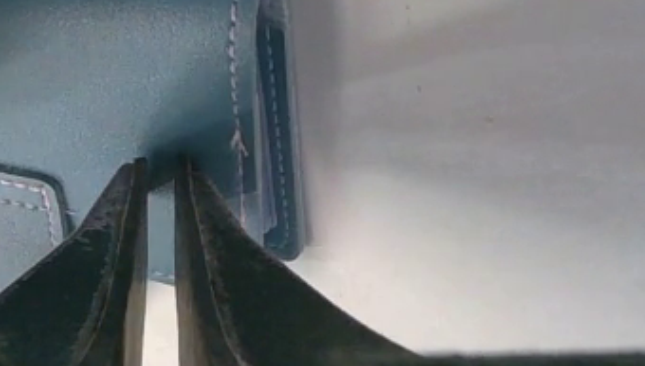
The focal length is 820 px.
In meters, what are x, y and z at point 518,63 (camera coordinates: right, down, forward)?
(0.028, -0.018, 0.124)

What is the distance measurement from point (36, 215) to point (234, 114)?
55 mm

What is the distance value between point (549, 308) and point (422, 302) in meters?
0.024

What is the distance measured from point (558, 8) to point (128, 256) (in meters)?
0.066

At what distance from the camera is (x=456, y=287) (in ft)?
0.535

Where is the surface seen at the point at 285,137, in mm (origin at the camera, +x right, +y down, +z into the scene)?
(-7, -8, 144)

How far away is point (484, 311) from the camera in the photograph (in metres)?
0.165

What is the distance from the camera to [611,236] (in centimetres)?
14.0

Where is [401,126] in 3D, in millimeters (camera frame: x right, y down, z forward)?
(12, -10, 141)

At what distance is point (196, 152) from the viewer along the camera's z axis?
13.9 cm

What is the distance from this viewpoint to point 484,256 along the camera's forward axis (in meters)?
0.155

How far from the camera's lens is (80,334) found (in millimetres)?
74

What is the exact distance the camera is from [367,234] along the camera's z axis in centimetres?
16.2

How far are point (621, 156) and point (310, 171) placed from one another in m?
0.053

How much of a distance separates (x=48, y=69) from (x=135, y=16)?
0.023m

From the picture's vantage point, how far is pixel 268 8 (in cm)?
12.8

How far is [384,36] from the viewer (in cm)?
12.9
